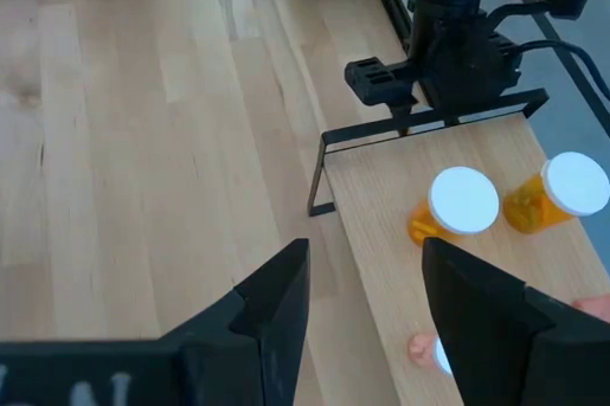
> To get the white cap at (462, 197) over to the translucent orange medicine bottle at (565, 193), would it have to go right or left in the image?
right
> Does the width of the white cap at (462, 197) fall short of 10 cm? Answer yes or no.
yes
